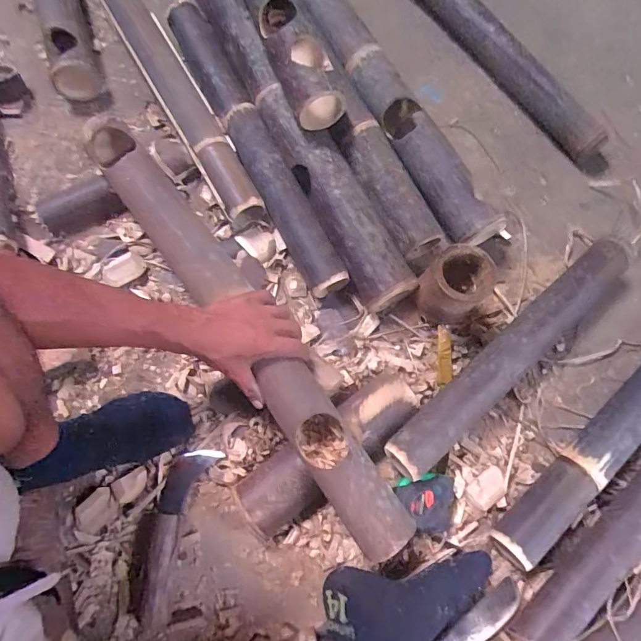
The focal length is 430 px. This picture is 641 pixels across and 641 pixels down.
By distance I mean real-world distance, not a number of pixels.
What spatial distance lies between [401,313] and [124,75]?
668mm

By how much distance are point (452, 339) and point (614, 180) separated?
41.3 centimetres

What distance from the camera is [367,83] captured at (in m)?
0.741

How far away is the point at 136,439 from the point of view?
598 mm

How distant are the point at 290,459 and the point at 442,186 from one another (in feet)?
1.481

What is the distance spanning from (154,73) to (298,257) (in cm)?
44.9

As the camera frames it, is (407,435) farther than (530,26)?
No

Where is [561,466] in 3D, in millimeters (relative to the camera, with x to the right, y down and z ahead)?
(335, 203, 593)

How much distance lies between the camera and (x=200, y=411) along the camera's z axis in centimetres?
62.5

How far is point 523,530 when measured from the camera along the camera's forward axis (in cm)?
55.3

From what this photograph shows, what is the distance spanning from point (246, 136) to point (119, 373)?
425 mm

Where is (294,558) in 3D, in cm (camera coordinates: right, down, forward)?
(-3.5, 32.9, 58.9)

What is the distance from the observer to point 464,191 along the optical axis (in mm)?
634

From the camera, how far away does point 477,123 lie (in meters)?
0.776

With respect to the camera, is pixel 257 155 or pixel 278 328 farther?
pixel 257 155

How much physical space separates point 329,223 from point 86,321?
35.9 cm

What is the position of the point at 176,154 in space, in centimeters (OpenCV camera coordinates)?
(-24.3, -28.1, 72.1)

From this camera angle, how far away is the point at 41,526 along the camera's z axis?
525 millimetres

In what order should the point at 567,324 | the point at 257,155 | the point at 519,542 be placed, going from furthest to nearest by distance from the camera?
the point at 257,155, the point at 567,324, the point at 519,542

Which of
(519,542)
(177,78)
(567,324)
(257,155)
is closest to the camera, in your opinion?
(519,542)

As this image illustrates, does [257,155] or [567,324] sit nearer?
[567,324]

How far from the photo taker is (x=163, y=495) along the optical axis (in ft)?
1.923

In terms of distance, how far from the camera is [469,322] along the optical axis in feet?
2.238
